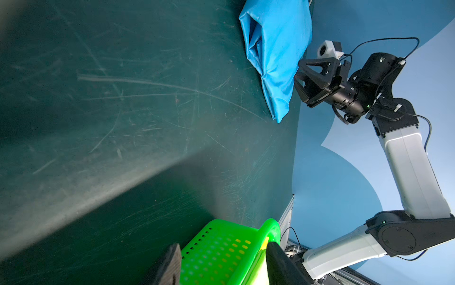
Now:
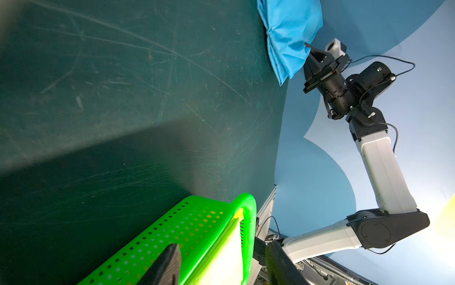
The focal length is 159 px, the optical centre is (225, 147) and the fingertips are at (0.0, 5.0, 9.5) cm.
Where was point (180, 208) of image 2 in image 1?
[205, 234]
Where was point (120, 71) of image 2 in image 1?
[152, 119]
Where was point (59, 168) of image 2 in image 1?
[103, 213]
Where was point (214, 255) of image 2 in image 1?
out of view
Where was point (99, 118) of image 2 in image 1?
[135, 164]
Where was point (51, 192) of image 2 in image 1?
[97, 235]
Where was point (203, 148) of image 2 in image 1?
[224, 172]
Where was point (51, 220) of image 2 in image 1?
[96, 261]
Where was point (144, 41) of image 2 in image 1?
[171, 88]
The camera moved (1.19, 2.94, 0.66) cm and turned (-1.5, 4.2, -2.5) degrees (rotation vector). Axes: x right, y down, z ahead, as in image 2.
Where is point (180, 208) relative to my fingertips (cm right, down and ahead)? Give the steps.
In image 1: (205, 234)
Lens distortion: small, but non-square pixels can throw off triangulation
Depth by eye ≈ 22.1 cm
Right of the camera ≈ -6.1 cm
Down from the camera ≈ 7.8 cm
From the fingertips = (right, down, depth) - fingertips = (-6.1, 7.8, 22.1) - (0.0, 5.0, 9.5) = (-6.1, 2.8, 12.6) cm
Would the fingertips close on that exact spot? no
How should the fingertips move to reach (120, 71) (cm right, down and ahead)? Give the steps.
In image 1: (152, 119)
Lens distortion: small, but non-square pixels can throw off triangulation
Depth by eye ≈ 13.7 cm
Right of the camera ≈ -9.0 cm
Down from the camera ≈ -6.1 cm
From the fingertips = (right, down, depth) - fingertips = (-9.0, -6.1, 13.7) - (0.0, 5.0, 9.5) = (-9.0, -11.1, 4.2) cm
Would the fingertips close on that exact spot? no
